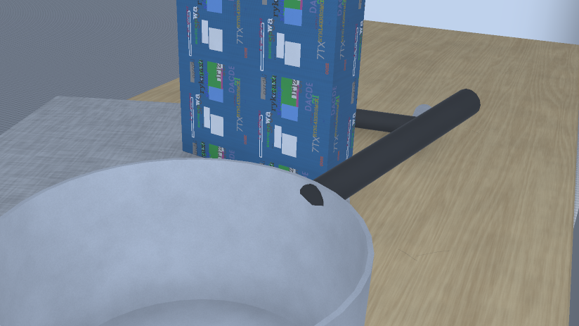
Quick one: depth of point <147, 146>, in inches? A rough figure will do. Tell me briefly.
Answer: Looks like 28 inches.
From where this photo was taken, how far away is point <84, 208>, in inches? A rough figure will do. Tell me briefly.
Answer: Around 15 inches.
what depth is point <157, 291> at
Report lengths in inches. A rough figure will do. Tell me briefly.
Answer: About 17 inches from the camera.
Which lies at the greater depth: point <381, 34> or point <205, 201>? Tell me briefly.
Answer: Farther: point <381, 34>
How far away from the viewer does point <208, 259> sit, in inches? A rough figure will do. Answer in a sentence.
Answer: It's 17 inches away.
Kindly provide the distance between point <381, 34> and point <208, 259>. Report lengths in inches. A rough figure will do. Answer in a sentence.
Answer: The distance is about 41 inches.
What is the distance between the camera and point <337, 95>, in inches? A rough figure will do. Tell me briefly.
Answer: Depth: 23 inches.
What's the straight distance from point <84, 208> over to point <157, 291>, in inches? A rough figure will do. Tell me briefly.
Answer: Around 4 inches, point to point.
